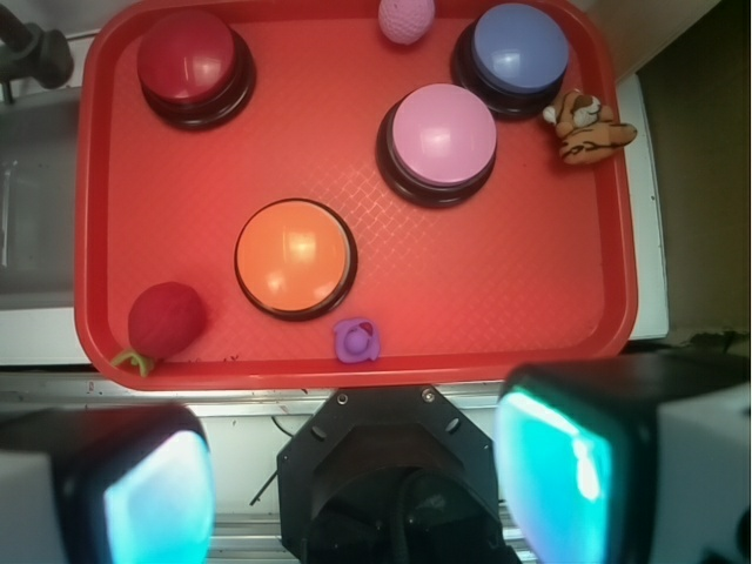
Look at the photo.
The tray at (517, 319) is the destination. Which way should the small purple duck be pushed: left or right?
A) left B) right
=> B
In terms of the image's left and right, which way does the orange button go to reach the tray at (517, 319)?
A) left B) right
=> B
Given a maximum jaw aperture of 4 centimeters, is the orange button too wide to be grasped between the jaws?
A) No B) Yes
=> B
